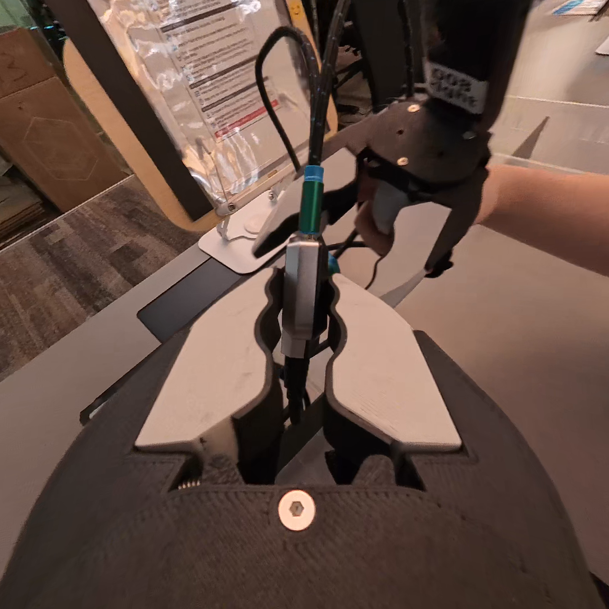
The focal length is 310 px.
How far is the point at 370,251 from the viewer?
20.64 inches

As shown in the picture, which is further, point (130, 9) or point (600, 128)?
point (600, 128)

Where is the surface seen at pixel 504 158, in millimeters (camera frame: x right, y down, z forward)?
(306, -224, 462)

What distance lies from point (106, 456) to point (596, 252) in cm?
38.5

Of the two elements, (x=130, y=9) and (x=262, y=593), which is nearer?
(x=262, y=593)

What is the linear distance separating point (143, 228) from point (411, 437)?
2.269 m

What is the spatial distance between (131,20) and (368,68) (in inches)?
33.16

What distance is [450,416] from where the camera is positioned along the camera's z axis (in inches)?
2.72

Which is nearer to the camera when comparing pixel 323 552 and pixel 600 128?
pixel 323 552

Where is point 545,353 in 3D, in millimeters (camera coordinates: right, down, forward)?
(293, 59, 372)

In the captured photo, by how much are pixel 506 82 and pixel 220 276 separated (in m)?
0.468

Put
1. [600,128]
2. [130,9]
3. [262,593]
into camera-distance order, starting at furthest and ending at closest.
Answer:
[600,128] → [130,9] → [262,593]

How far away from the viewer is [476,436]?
65 mm

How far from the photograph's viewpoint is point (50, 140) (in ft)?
6.658

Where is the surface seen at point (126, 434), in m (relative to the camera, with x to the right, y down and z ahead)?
(-0.038, 0.028, 0.066)

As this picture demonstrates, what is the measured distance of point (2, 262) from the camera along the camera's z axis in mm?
2040

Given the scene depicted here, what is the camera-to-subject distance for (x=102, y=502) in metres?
0.056

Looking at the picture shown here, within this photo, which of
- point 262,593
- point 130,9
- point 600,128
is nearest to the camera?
point 262,593

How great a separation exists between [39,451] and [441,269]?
1.699 feet

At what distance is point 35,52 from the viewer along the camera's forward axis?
1789mm

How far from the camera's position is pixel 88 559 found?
0.046 meters

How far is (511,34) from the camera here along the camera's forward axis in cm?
12.9

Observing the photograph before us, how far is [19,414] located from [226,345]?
535 mm
